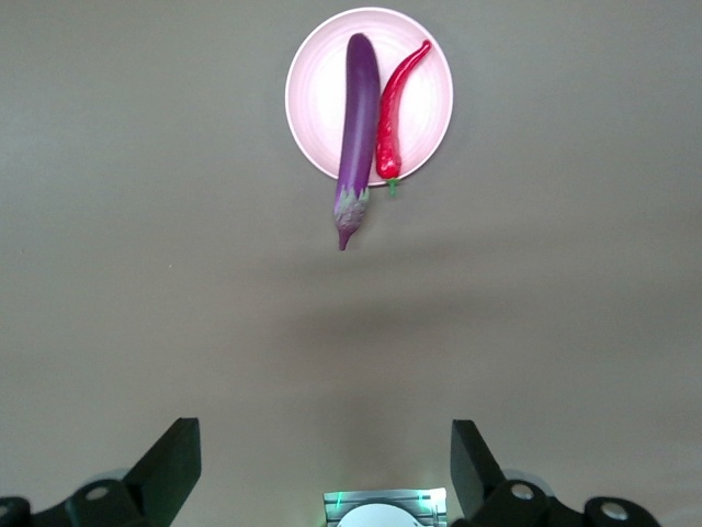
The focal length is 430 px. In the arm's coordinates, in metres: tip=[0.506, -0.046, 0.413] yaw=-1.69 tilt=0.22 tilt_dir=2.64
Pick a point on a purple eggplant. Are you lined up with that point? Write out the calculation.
Purple eggplant: at (362, 115)
Spot straight below the gripper: (373, 223)
Error right in the image ≈ -0.010 m
Error up in the image ≈ 0.131 m
Image right, in the arm's axes = (cos(yaw), sin(yaw)) = (cos(-1.69), sin(-1.69)) = (-0.119, -0.993)
Image up, in the arm's axes = (-sin(yaw), cos(yaw)) = (0.993, -0.119)
Move = error right * image right + error up * image up = -0.010 * (-0.119, -0.993) + 0.131 * (0.993, -0.119) = (0.131, -0.006) m
New position = tip + move = (0.506, -0.046) + (0.131, -0.006) = (0.637, -0.052) m
Length of the move = sqrt(0.131^2 + (-0.006)^2) = 0.131 m
Lined up (within 0.02 m)? 0.131 >= 0.02, so no
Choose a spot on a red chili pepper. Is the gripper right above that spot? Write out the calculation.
Red chili pepper: at (388, 161)
Spot straight below the gripper: (373, 223)
Error right in the image ≈ 0.021 m
Error up in the image ≈ 0.079 m
Image right, in the arm's axes = (cos(yaw), sin(yaw)) = (cos(-1.69), sin(-1.69)) = (-0.119, -0.993)
Image up, in the arm's axes = (-sin(yaw), cos(yaw)) = (0.993, -0.119)
Move = error right * image right + error up * image up = 0.021 * (-0.119, -0.993) + 0.079 * (0.993, -0.119) = (0.076, -0.030) m
New position = tip + move = (0.506, -0.046) + (0.076, -0.030) = (0.582, -0.076) m
Length of the move = sqrt(0.076^2 + (-0.030)^2) = 0.082 m
Lined up (within 0.02 m)? 0.082 >= 0.02, so no
